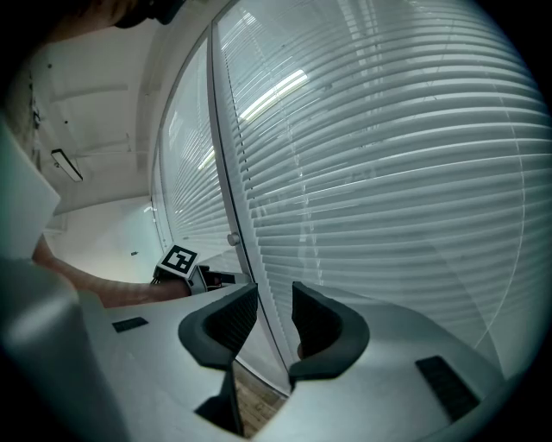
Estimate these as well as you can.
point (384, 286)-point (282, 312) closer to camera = Point (384, 286)
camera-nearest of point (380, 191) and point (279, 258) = Point (380, 191)
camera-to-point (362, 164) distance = 15.5 cm
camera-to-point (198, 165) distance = 43.1 cm
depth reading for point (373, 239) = 16.4 cm
